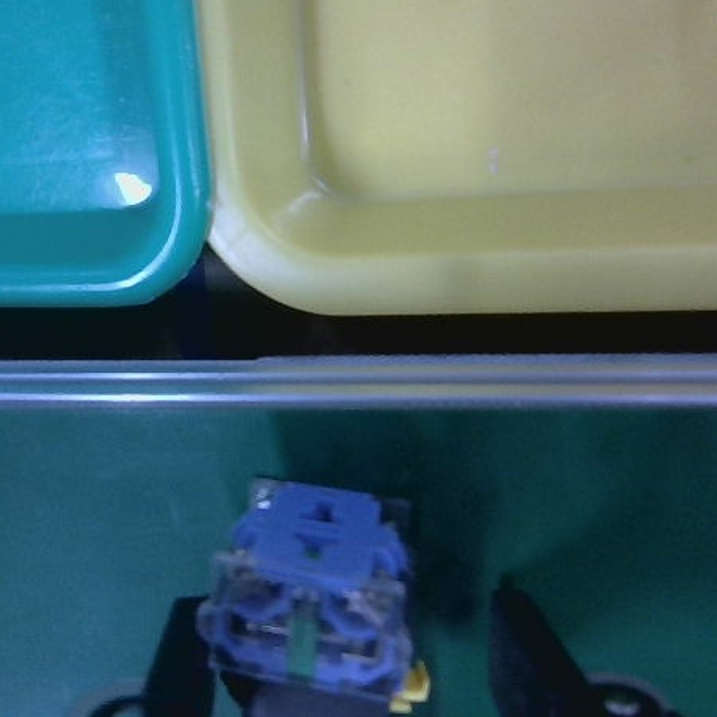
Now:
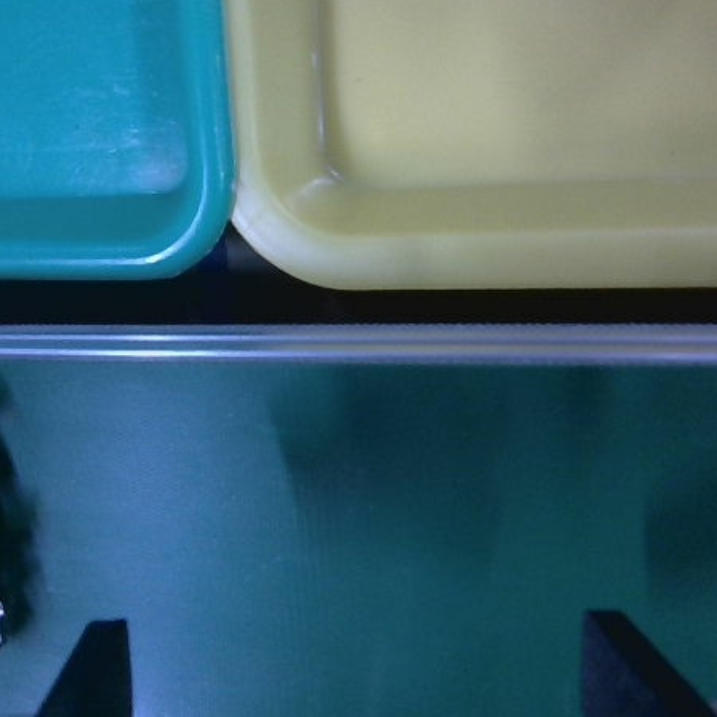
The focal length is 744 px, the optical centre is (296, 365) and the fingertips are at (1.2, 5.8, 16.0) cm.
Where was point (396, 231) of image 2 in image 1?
[391, 250]
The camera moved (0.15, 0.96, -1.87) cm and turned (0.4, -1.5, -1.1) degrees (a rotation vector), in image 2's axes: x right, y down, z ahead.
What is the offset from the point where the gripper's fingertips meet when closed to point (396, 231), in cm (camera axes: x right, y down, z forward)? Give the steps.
In image 1: (391, 250)
Lens distortion: small
With the camera's turn undone = (391, 250) rotated by (-0.4, 1.5, 1.1) degrees = (413, 257)
Disparity in y = 257 - 231 = 26 px
Pixels from centre = 257 - 365 = -108 px
Depth = (focal length · move down - pixels from centre · move ahead) / disparity = (744 · 0.96 - (-108) · (-1.87)) / 26 = (714.24 - 201.96) / 26 = 512.28 / 26 = 19.7 cm
Right of the camera = (x - centre x) · depth / focal length = (396 - 296) · 19.7 / 744 = 2.6 cm
Down from the camera = (y - centre y) · depth / focal length = (231 - 365) · 19.7 / 744 = -3.5 cm
From the fingertips = (right, down, depth) - fingertips = (2.6, -3.5, 19.7) - (1.2, 5.8, 16.0) = (1.4, -9.3, 3.7) cm
Between the fingers? no
